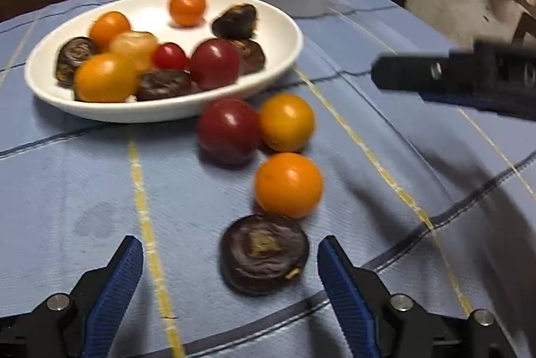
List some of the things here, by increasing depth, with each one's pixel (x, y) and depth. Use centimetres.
1. dark brown dried mushroom: [261, 253]; 13.2 cm
2. orange fruit: [291, 185]; 15.0 cm
3. red cherry tomato: [228, 130]; 17.1 cm
4. orange fruit: [109, 77]; 17.5 cm
5. orange fruit: [287, 122]; 18.2 cm
6. dark brown dried mushroom: [170, 83]; 20.2 cm
7. red cherry tomato: [214, 63]; 20.8 cm
8. red cherry tomato: [167, 55]; 22.8 cm
9. dark brown dried mushroom: [76, 51]; 23.1 cm
10. dark brown dried mushroom: [252, 60]; 24.3 cm
11. orange fruit: [110, 24]; 24.6 cm
12. dark brown dried mushroom: [238, 22]; 24.6 cm

